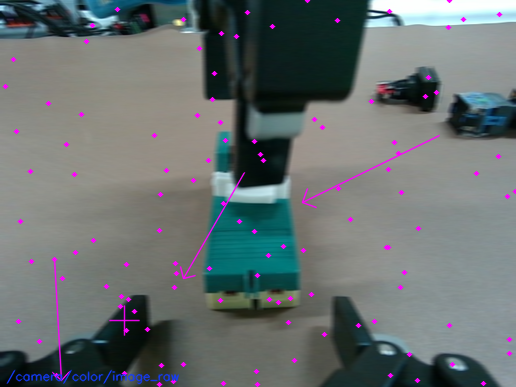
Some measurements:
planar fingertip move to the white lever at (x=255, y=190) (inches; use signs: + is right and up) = (0.3, 2.6)
